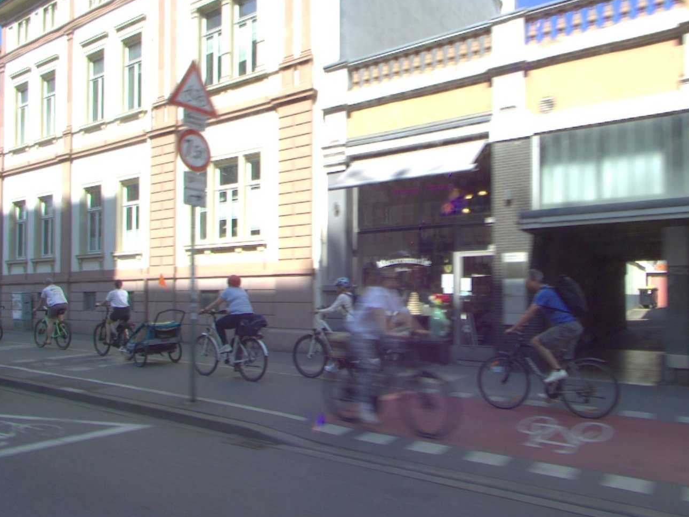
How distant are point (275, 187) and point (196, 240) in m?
3.26

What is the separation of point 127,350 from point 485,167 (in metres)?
11.1

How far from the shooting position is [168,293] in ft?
50.5

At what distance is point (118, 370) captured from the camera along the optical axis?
33.0ft

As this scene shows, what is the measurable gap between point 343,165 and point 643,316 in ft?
64.8

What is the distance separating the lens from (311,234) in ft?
40.8

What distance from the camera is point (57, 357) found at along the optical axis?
11.9 m

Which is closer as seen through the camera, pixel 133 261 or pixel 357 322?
pixel 357 322

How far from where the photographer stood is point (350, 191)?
39.4 ft

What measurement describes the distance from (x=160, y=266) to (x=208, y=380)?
7.58m

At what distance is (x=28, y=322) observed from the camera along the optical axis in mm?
19675

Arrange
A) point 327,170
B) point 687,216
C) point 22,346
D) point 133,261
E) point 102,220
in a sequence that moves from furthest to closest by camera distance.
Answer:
point 102,220, point 133,261, point 22,346, point 327,170, point 687,216

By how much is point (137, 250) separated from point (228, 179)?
3.64 meters

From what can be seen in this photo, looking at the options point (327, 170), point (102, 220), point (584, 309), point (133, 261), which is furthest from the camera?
point (102, 220)

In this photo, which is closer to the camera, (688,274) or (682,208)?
(682,208)

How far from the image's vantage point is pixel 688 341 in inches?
306

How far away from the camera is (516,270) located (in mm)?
9403

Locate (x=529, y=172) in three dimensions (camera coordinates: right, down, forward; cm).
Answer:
(337, -150, 934)

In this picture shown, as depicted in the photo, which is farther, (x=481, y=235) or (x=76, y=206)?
(x=76, y=206)

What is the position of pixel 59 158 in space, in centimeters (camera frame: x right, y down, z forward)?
(-985, -332, 1910)

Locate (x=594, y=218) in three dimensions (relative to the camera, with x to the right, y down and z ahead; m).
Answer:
(3.83, -0.59, 7.79)

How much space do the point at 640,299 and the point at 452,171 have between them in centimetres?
2777

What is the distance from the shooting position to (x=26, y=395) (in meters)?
8.24
